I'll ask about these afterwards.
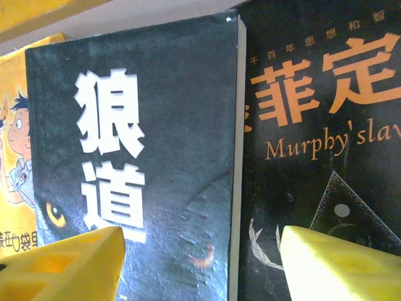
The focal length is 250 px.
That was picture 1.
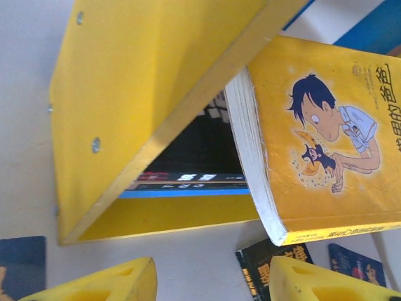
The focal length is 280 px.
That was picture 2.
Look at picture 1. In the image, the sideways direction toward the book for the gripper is left.
